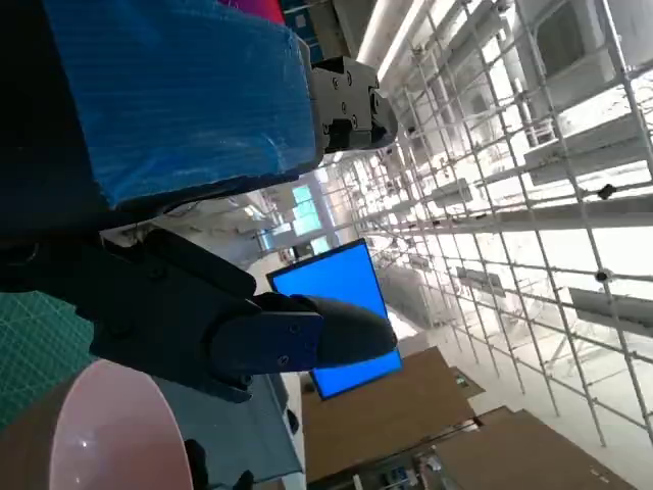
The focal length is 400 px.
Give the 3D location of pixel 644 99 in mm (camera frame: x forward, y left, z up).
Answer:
(2275, -1832, 850)

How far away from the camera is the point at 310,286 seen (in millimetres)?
1428

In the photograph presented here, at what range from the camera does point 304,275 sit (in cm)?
142.0

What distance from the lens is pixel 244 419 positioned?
111.9cm

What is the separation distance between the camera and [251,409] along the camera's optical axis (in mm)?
1115

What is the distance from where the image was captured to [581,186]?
2.89m

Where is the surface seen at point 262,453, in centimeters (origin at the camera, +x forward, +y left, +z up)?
(112.3, 17.6, -58.2)

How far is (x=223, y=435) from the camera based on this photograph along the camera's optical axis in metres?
1.13

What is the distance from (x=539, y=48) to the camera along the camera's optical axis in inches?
112.63

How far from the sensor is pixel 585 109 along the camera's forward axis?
2.67 metres

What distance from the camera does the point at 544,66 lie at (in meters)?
2.87
